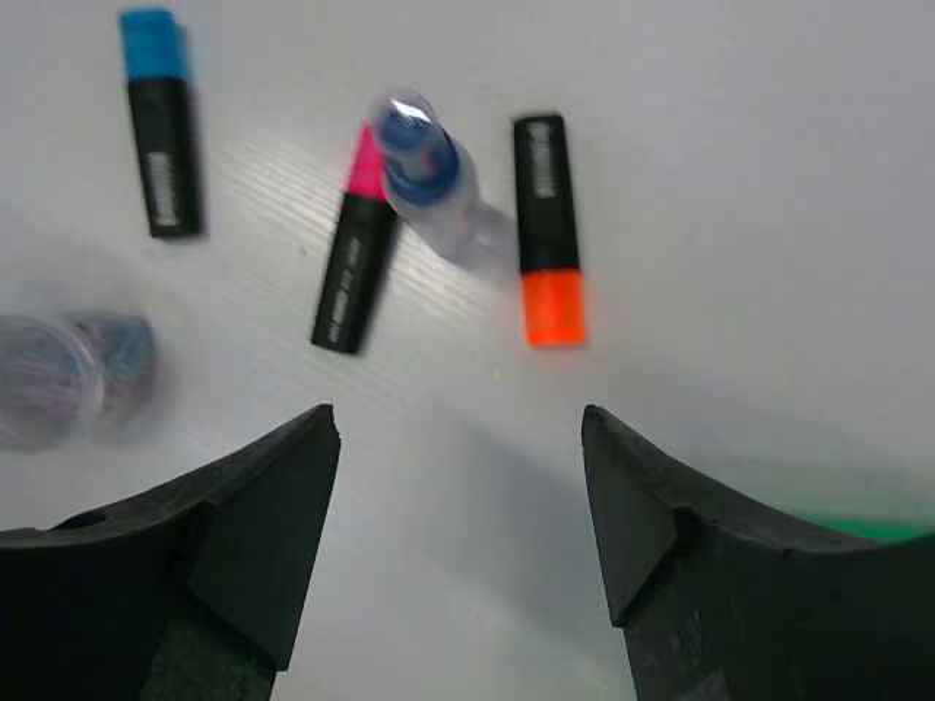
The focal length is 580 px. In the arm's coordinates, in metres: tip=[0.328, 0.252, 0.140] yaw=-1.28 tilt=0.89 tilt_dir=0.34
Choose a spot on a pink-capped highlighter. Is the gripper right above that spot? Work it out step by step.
Pink-capped highlighter: at (365, 227)
Spot straight below the gripper: (487, 390)
Gap right in the image ≈ -0.053 m
Gap up in the image ≈ 0.073 m
Image right, in the arm's axes = (cos(yaw), sin(yaw)) = (cos(-1.28), sin(-1.28)) = (0.287, -0.958)
Image up, in the arm's axes = (-sin(yaw), cos(yaw)) = (0.958, 0.287)
Move = gap right × image right + gap up × image up = -0.053 × (0.287, -0.958) + 0.073 × (0.958, 0.287) = (0.055, 0.072) m
Goal = tip + move = (0.328, 0.252) + (0.055, 0.072) = (0.383, 0.324) m
Length of the move = √(0.055² + 0.072²) = 0.091 m
Lined up (within 0.02 m)? 0.091 ≥ 0.02, so no
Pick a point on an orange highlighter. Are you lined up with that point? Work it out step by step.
Orange highlighter: at (550, 263)
Spot straight below the gripper: (487, 390)
Gap right in the image ≈ 0.030 m
Gap up in the image ≈ 0.057 m
Image right, in the arm's axes = (cos(yaw), sin(yaw)) = (cos(-1.28), sin(-1.28)) = (0.287, -0.958)
Image up, in the arm's axes = (-sin(yaw), cos(yaw)) = (0.958, 0.287)
Move = gap right × image right + gap up × image up = 0.030 × (0.287, -0.958) + 0.057 × (0.958, 0.287) = (0.063, -0.012) m
Goal = tip + move = (0.328, 0.252) + (0.063, -0.012) = (0.391, 0.240) m
Length of the move = √(0.063² + (-0.012)²) = 0.064 m
Lined up (within 0.02 m)? 0.064 ≥ 0.02, so no
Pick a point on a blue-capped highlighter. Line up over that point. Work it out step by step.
Blue-capped highlighter: at (154, 44)
Spot straight below the gripper: (487, 390)
Gap right in the image ≈ -0.153 m
Gap up in the image ≈ 0.159 m
Image right, in the arm's axes = (cos(yaw), sin(yaw)) = (cos(-1.28), sin(-1.28)) = (0.287, -0.958)
Image up, in the arm's axes = (-sin(yaw), cos(yaw)) = (0.958, 0.287)
Move = gap right × image right + gap up × image up = -0.153 × (0.287, -0.958) + 0.159 × (0.958, 0.287) = (0.108, 0.192) m
Goal = tip + move = (0.328, 0.252) + (0.108, 0.192) = (0.436, 0.444) m
Length of the move = √(0.108² + 0.192²) = 0.220 m
Lined up to begin with (within 0.02 m)? 0.220 ≥ 0.02, so no
